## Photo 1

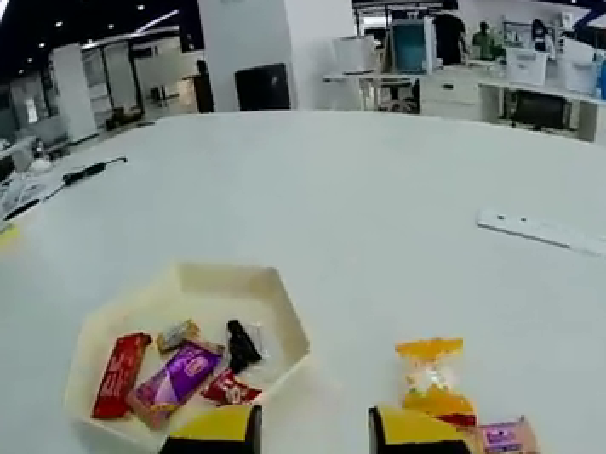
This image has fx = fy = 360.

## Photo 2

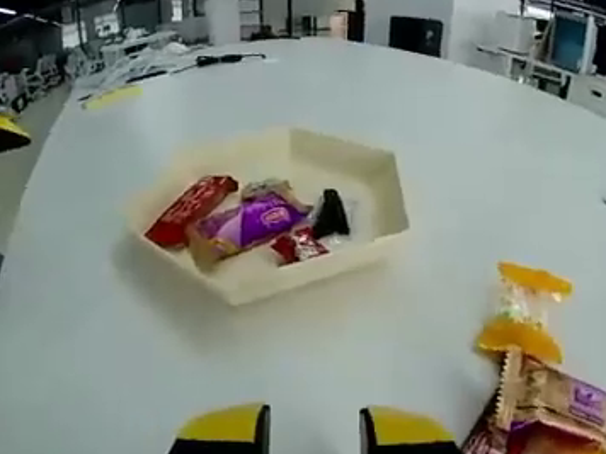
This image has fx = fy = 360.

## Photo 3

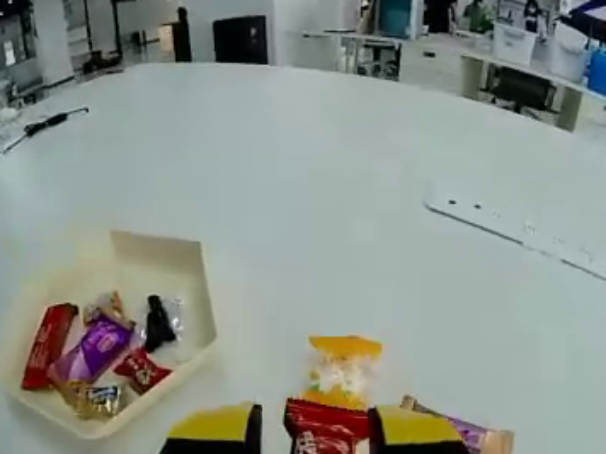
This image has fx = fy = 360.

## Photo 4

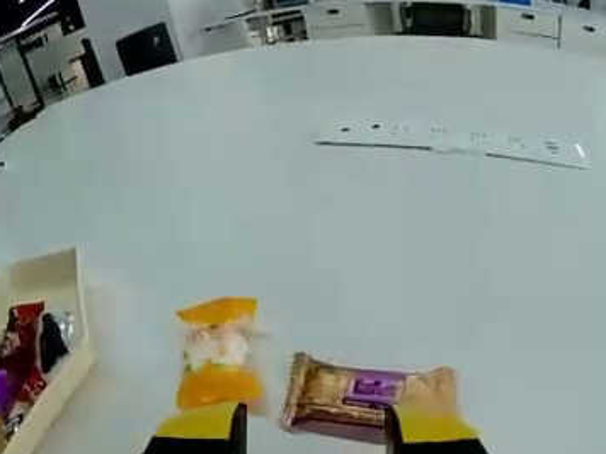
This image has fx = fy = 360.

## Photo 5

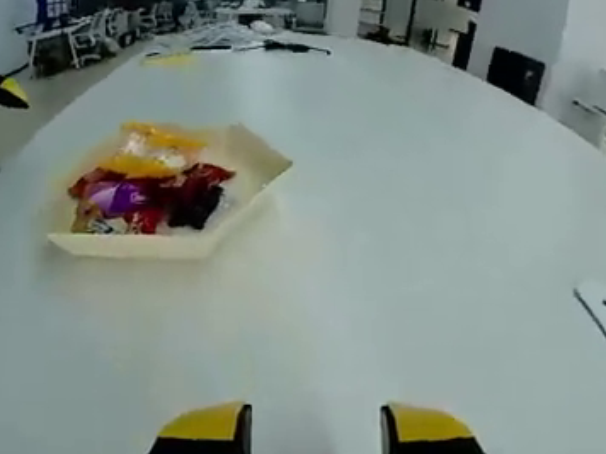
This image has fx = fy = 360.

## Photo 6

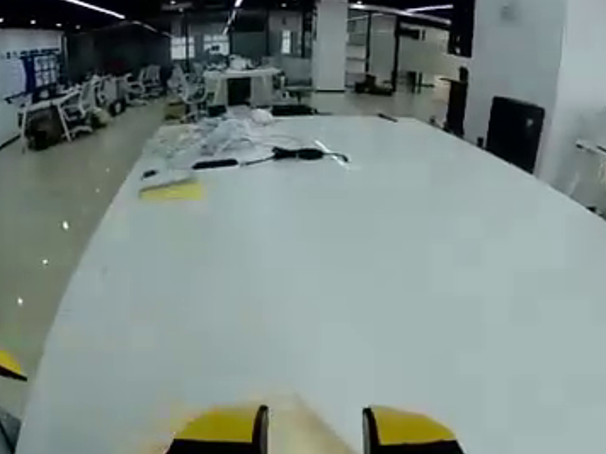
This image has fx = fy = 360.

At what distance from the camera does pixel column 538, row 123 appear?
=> 2.074 m
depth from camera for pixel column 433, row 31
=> 5.416 m
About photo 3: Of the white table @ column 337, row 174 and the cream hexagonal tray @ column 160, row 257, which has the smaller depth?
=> the cream hexagonal tray
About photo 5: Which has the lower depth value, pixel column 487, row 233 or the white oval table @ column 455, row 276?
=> the white oval table @ column 455, row 276
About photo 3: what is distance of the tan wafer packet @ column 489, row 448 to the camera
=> 0.166 m
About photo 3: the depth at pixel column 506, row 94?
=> 2.575 m
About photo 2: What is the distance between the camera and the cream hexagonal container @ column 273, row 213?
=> 0.241 m
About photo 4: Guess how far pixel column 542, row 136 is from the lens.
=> 0.326 m
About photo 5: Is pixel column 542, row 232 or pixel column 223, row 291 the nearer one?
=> pixel column 223, row 291
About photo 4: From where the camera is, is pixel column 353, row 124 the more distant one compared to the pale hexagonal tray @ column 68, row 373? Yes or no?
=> yes
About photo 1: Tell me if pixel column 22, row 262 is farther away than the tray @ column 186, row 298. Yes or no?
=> yes
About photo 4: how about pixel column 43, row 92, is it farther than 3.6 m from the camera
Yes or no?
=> yes
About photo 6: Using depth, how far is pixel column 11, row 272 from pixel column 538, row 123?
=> 3.879 m
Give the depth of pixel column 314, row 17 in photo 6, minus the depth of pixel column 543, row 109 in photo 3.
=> 3.323 m
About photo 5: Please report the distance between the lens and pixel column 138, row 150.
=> 0.280 m
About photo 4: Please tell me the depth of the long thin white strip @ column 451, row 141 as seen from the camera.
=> 0.339 m
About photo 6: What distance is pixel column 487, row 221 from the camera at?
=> 0.660 m
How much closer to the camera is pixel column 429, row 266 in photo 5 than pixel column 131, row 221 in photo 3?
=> 0.150 m
